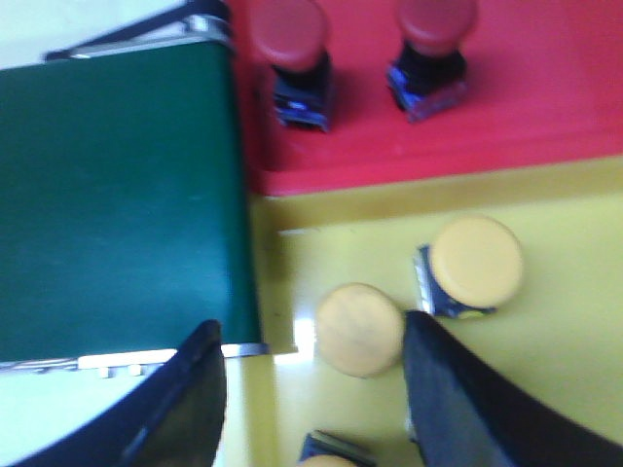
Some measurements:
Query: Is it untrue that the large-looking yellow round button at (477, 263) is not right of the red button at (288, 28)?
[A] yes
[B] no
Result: A
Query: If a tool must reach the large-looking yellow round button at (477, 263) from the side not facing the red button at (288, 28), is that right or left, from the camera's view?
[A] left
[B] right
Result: B
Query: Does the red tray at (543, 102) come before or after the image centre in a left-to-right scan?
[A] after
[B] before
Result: A
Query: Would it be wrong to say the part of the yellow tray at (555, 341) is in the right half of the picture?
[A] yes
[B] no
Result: B
